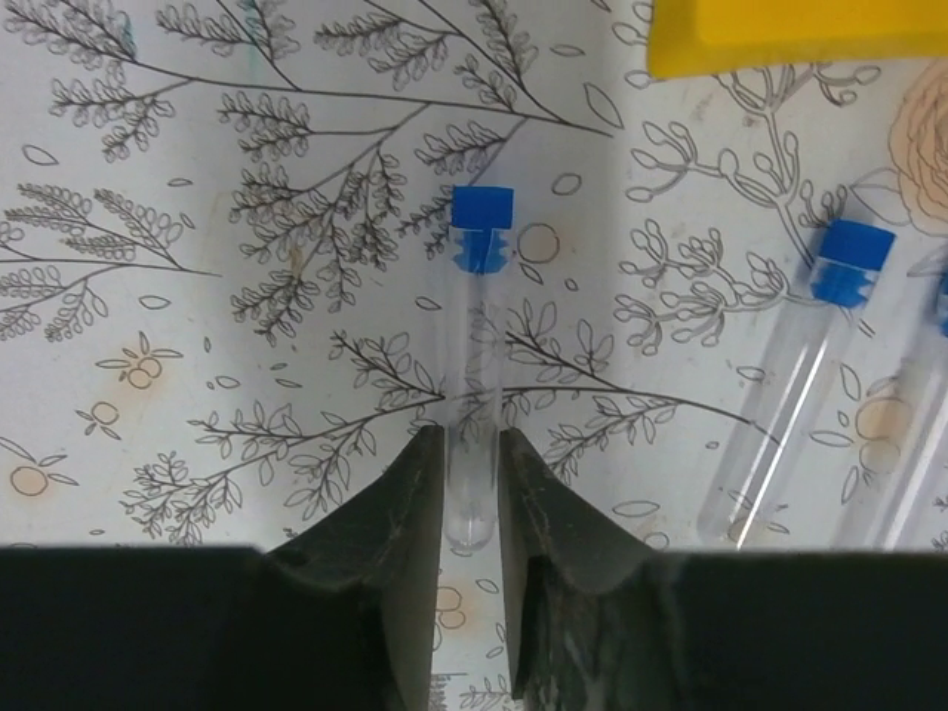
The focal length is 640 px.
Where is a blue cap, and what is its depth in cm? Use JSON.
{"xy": [858, 243], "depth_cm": 13.4}
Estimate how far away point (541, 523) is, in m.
0.09
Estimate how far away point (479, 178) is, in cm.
13.6
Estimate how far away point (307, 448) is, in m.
0.15
